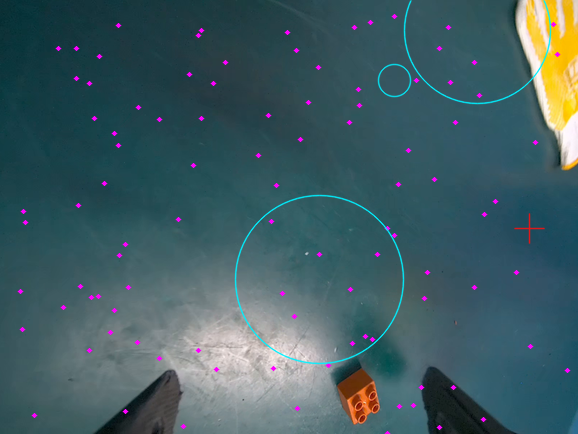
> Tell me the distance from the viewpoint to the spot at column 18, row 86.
0.131 m
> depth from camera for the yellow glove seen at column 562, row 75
0.258 m
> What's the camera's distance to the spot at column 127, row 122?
0.147 m
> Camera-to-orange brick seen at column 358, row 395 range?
0.219 m
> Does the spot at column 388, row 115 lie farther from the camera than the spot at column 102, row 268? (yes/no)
yes
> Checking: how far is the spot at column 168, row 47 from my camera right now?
0.149 m
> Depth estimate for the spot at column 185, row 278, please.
0.169 m
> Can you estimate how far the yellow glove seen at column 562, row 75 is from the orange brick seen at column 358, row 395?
0.386 m
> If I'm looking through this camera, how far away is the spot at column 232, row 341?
0.186 m
